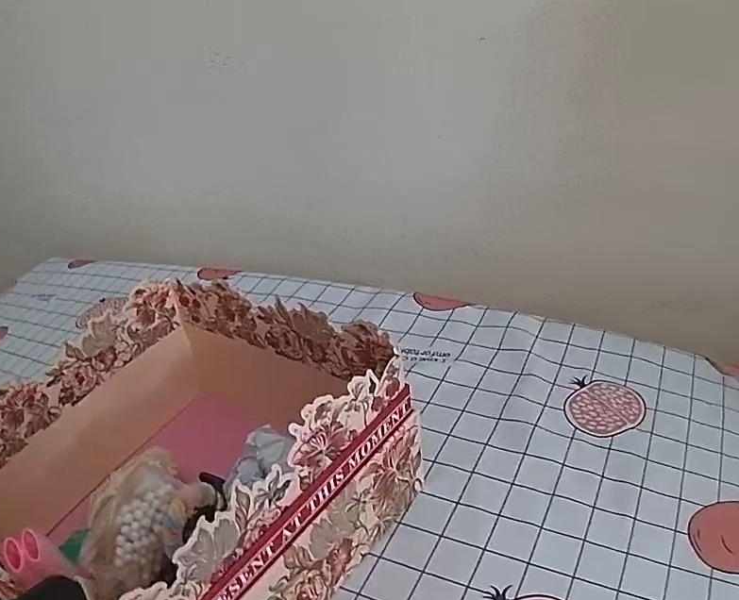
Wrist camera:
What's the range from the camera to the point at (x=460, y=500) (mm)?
365
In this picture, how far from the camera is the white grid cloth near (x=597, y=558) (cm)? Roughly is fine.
31
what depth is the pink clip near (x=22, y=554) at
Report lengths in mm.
240
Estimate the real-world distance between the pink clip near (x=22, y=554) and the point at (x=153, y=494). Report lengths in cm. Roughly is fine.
8
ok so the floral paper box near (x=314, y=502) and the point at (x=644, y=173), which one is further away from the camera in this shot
point at (x=644, y=173)
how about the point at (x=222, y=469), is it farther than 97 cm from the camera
No.
